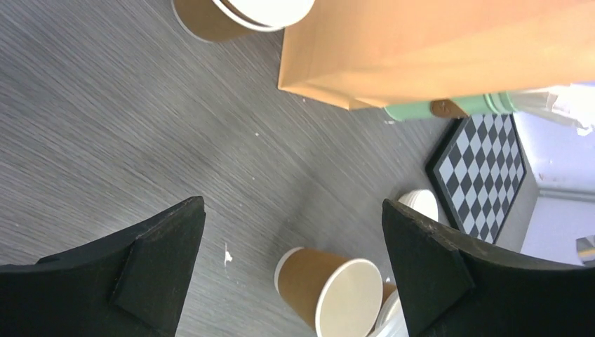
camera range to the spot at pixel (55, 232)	22.1 centimeters
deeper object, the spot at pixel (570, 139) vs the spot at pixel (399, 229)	The spot at pixel (570, 139)
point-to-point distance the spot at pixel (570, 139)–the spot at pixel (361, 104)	69.1 centimeters
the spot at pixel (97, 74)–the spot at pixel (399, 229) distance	24.2 centimeters
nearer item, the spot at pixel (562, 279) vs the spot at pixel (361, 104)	The spot at pixel (562, 279)
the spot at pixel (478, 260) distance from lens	7.3 centimeters
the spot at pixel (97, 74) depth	22.9 centimeters
